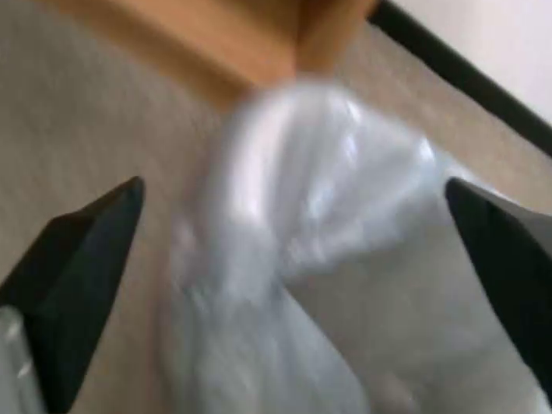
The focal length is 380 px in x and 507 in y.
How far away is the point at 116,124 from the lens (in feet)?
1.350

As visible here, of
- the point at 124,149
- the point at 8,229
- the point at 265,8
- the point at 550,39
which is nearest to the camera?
the point at 8,229

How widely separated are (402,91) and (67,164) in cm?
60.2

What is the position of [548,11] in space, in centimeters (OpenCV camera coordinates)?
(49.7, -26.8, 69.5)

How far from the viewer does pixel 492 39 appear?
0.745 meters

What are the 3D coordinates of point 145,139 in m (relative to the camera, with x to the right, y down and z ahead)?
(-0.148, -0.057, 0.424)

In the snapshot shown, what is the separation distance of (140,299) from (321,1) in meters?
0.320

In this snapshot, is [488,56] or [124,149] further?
[488,56]

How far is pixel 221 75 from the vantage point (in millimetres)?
435

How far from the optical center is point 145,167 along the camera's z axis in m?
0.414

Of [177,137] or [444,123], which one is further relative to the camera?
[444,123]

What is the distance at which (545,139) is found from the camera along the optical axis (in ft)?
2.984

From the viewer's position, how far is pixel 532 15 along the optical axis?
70.5 cm

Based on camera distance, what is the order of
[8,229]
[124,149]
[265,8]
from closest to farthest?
[8,229]
[124,149]
[265,8]

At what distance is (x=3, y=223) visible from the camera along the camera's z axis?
1.094ft

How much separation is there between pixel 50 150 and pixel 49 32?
11.1 centimetres

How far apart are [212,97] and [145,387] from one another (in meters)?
0.259

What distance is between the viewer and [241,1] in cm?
47.7

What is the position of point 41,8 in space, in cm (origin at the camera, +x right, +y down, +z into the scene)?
(-26.3, -16.7, 40.4)

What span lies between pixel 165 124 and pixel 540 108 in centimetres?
82.5

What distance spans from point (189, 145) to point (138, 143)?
0.060 meters

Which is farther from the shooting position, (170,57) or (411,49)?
(411,49)

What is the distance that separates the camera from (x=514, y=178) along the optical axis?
2.785 feet
